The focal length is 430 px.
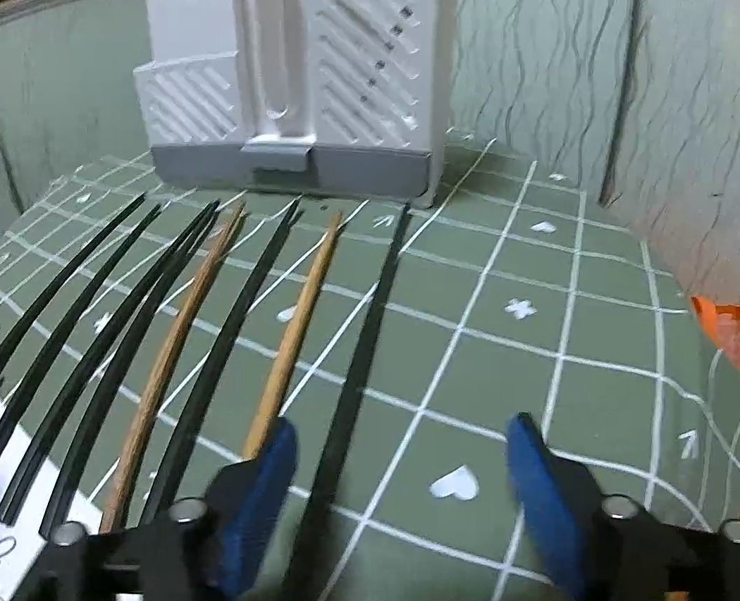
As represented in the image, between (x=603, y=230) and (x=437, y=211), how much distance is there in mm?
119

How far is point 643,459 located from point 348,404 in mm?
119

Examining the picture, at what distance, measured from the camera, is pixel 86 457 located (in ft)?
0.467

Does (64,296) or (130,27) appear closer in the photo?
(64,296)

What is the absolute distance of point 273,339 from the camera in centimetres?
19.2

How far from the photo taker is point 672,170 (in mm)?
484

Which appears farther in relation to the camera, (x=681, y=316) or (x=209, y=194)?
(x=209, y=194)

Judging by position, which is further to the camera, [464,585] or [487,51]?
[487,51]

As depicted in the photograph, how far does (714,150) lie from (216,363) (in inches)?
25.31

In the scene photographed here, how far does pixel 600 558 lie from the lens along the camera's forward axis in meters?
0.060

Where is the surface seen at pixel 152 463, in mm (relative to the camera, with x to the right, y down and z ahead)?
(-85, 61, 143)

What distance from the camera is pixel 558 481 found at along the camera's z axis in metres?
0.083

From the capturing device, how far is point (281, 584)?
110mm

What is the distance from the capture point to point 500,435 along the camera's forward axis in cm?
15.1

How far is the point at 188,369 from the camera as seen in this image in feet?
0.590

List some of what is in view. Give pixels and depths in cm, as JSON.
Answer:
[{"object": "wooden chopstick", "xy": [299, 329], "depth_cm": 19.4}, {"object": "holder", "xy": [306, 82], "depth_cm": 25.7}]

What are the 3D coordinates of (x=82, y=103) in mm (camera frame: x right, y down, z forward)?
(-572, -392, 653)

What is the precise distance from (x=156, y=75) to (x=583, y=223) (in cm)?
33.7
